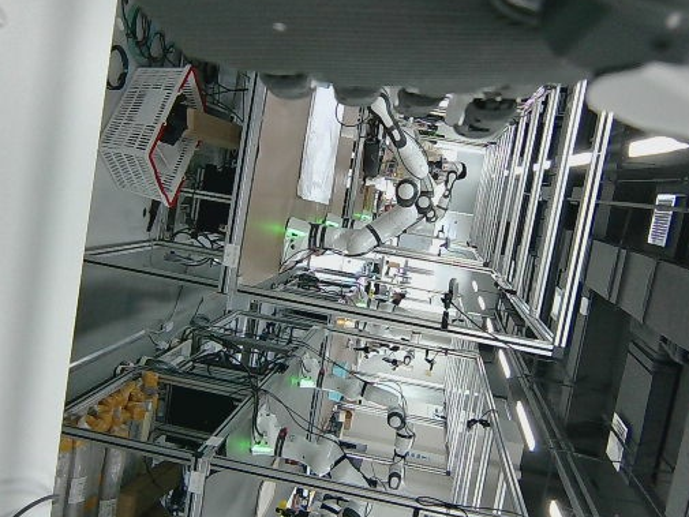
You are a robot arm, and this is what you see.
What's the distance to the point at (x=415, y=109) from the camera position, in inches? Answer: ~8.5 in
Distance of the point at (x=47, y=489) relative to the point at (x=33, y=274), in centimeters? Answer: ~38.6 cm
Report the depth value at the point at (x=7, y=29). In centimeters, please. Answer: ~89.1 cm
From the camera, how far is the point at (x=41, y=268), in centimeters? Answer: ~101.3 cm
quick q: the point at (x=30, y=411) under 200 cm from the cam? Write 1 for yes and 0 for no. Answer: 1
